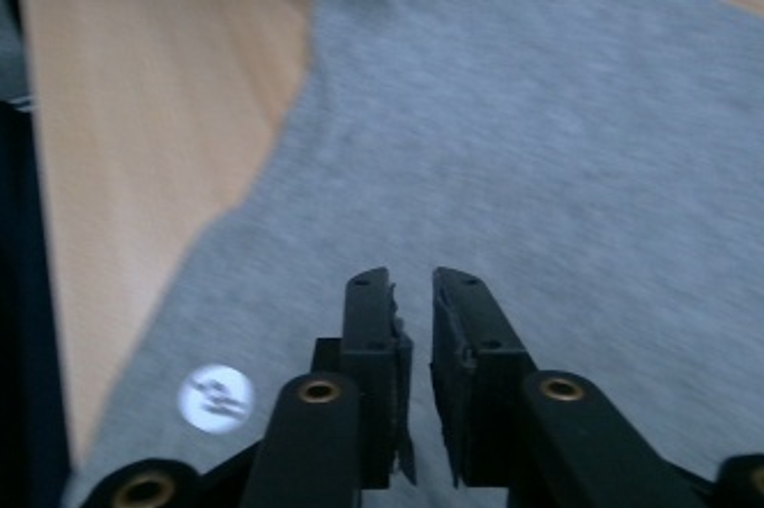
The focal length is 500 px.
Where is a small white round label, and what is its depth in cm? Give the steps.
Location: (212, 398)
Endpoints: (178, 399), (254, 399)
Size in the image = 254 - 178 = 76 px
Physical size ~ 2.1 cm
Distance = focal length * physical size / size in the image = 500 * 2.1 / 76 = 13.8 cm
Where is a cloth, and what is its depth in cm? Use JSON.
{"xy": [597, 173], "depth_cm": 16.9}
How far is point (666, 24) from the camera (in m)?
0.21
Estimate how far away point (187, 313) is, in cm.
15.2
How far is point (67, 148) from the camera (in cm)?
19.0
